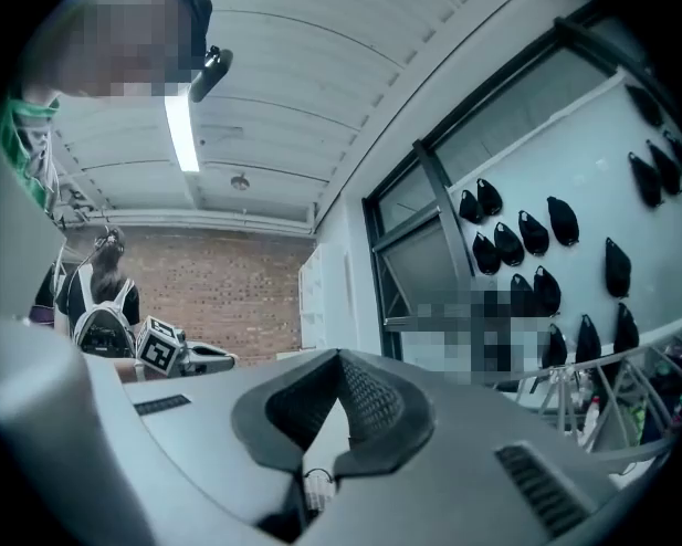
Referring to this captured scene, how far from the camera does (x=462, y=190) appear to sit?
1.00 m

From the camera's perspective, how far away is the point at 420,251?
1461 millimetres

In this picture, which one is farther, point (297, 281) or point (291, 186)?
point (297, 281)

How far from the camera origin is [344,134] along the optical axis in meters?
1.44

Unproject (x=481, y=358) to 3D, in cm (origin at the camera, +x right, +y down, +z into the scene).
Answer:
(83.3, 51.4, 76.6)

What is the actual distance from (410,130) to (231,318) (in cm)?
298.9

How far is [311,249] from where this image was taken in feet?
9.38

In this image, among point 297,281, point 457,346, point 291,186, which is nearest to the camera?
point 457,346

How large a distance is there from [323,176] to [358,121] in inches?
33.59

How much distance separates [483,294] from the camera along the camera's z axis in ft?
2.79

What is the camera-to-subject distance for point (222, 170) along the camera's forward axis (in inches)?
63.22

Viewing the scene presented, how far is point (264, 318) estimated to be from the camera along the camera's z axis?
2250 millimetres

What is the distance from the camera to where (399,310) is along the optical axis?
174.7 centimetres

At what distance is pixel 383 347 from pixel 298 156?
2.28m

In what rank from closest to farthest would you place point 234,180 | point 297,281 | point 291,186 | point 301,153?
point 234,180 → point 301,153 → point 291,186 → point 297,281

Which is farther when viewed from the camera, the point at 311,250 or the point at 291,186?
the point at 311,250

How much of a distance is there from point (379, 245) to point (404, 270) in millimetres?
362

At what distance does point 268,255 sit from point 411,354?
2.37m

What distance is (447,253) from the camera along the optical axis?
1228 millimetres

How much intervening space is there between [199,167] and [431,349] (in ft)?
9.14

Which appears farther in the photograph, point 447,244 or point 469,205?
point 447,244

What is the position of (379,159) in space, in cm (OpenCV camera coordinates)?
(39.3, -114.2, 147.0)

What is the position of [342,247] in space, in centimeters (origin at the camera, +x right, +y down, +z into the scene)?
(1.1, -27.3, 173.8)
